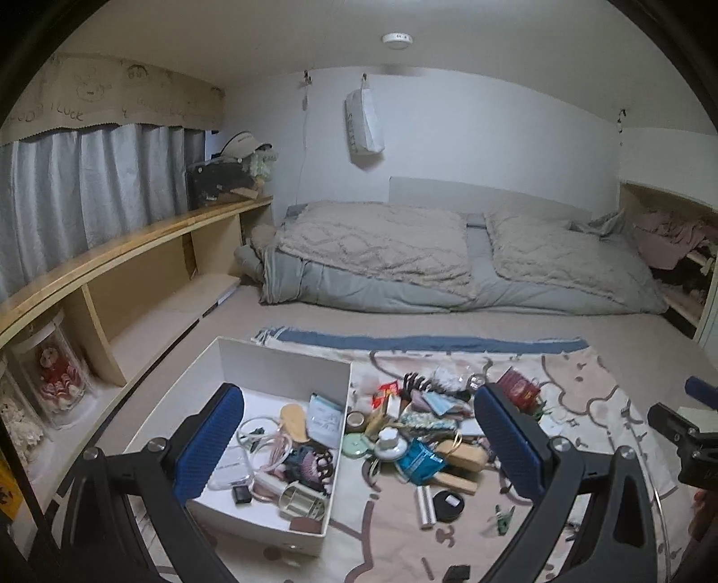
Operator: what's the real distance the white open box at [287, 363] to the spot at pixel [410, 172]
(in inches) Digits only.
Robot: 40.5
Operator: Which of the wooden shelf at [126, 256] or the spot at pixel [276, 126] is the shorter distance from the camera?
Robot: wooden shelf at [126, 256]
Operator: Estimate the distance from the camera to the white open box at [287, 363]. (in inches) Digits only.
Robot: 19.0
